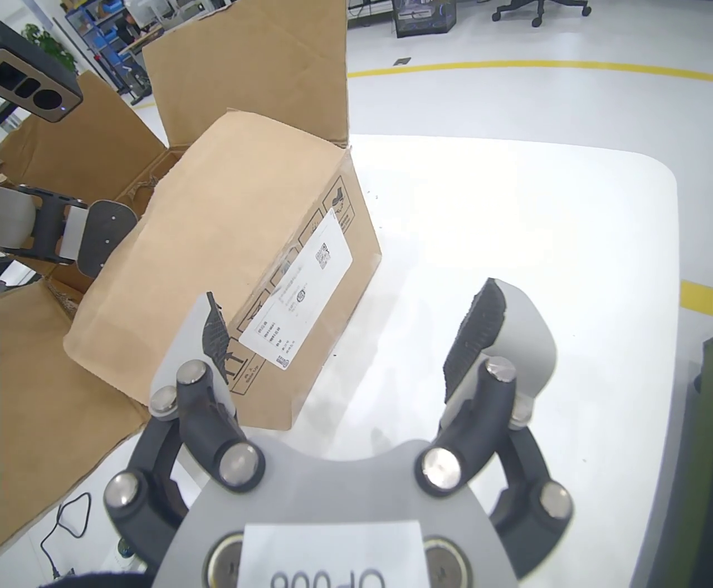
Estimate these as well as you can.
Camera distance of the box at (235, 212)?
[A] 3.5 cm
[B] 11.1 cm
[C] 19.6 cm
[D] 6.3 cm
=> [C] 19.6 cm
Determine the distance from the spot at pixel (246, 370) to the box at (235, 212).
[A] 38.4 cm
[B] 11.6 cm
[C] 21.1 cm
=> [B] 11.6 cm
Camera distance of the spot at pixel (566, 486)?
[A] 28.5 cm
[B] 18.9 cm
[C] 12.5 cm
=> [B] 18.9 cm
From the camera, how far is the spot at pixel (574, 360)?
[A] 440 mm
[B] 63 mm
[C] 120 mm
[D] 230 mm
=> [D] 230 mm
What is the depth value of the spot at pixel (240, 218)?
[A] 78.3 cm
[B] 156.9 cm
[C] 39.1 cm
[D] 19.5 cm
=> [D] 19.5 cm
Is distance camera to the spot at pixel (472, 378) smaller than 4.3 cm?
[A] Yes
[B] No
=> [B] No
